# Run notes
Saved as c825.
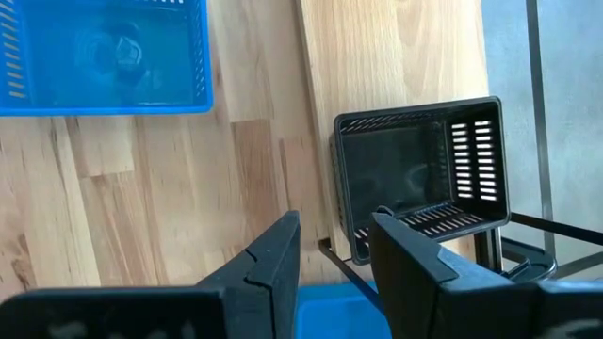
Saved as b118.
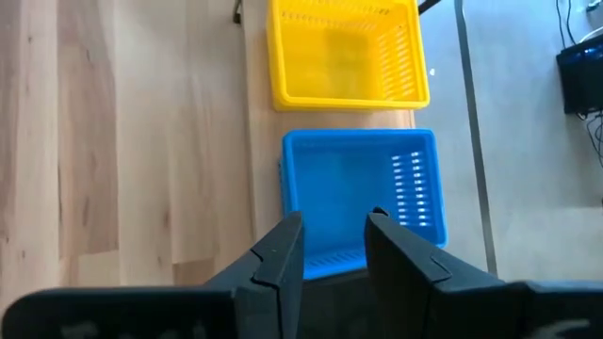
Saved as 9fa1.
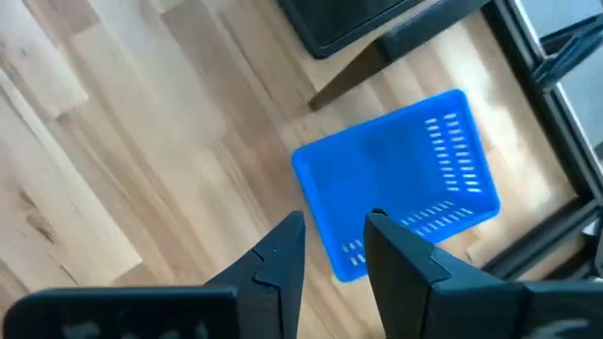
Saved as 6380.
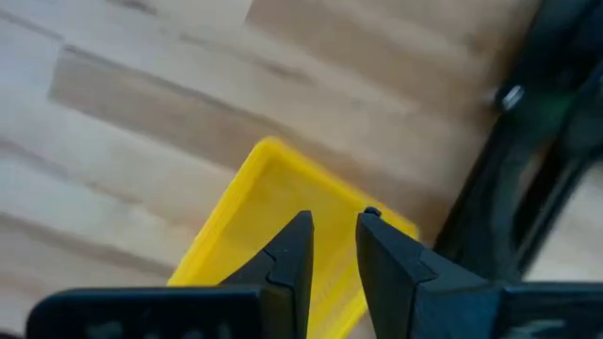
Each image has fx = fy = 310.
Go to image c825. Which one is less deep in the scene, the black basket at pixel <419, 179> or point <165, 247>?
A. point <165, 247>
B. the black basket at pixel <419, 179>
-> A
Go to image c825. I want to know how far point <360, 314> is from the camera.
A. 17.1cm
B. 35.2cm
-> B
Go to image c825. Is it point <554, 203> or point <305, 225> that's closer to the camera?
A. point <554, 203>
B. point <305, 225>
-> B
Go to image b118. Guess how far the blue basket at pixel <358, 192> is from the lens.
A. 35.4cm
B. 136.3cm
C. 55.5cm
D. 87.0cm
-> A
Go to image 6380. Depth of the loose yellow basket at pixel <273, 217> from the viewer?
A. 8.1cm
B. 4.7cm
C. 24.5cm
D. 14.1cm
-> C
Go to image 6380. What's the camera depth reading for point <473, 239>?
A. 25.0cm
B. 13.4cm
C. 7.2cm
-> A
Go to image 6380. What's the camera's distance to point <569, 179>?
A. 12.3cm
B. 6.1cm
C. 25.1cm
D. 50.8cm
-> C
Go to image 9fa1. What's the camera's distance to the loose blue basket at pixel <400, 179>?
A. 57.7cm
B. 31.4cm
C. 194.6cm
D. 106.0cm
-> B
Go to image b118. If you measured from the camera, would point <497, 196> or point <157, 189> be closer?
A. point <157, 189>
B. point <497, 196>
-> A
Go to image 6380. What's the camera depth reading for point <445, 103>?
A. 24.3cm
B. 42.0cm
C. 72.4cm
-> A
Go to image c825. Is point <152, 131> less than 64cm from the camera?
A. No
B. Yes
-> B
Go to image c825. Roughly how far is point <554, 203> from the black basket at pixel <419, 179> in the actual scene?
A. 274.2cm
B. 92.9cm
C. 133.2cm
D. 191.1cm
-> C
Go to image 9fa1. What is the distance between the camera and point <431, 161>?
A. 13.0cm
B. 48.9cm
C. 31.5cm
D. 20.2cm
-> C
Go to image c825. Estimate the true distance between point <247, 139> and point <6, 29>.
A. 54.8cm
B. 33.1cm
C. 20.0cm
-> C
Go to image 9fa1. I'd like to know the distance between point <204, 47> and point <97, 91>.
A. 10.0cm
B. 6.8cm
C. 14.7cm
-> A
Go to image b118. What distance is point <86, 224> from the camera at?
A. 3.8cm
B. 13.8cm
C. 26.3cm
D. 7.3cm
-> C
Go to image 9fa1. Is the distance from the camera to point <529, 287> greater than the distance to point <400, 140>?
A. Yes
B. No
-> B
